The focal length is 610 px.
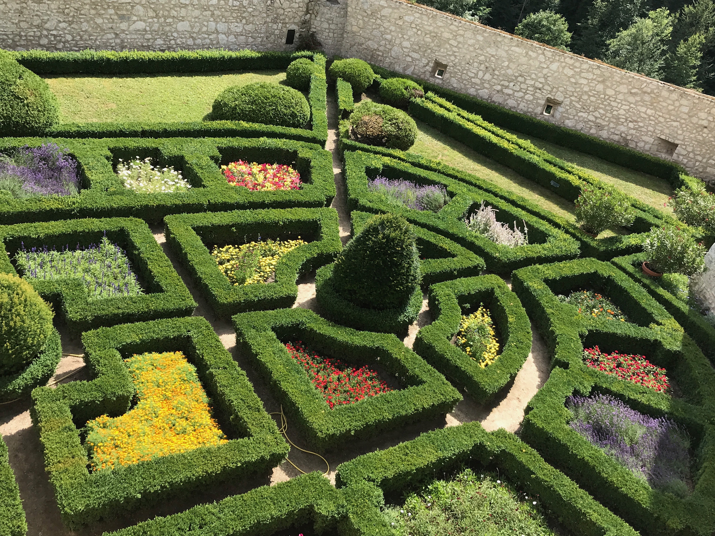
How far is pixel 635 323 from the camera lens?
10.0 m

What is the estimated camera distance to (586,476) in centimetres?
714

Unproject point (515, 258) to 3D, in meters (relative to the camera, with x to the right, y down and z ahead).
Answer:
(2.77, -0.16, 10.53)

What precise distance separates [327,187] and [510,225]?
12.1 ft

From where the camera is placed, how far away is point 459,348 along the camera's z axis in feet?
28.2

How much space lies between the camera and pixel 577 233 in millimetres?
11684

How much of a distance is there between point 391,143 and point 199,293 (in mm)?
6482

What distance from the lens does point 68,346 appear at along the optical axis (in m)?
7.77

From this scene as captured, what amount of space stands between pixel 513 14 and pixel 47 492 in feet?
117

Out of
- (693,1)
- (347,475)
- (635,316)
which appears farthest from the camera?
(693,1)

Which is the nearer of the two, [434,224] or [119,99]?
[434,224]

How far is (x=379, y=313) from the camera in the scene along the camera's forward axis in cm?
864

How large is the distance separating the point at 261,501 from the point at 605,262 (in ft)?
25.4

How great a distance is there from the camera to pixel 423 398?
24.5 feet

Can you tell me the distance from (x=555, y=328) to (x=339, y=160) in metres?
6.24

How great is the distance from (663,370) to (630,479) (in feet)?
9.49

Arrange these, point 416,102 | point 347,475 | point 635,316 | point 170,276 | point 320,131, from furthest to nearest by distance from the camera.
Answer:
point 416,102
point 320,131
point 635,316
point 170,276
point 347,475

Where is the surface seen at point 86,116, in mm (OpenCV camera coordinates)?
(-5479, -3070, 12469)

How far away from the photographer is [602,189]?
42.0 feet

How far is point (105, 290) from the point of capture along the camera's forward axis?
840 centimetres

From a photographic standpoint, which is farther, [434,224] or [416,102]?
[416,102]

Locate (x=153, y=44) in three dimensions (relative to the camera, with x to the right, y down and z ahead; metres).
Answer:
(-5.06, -5.56, 15.24)

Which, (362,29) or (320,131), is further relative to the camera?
(362,29)
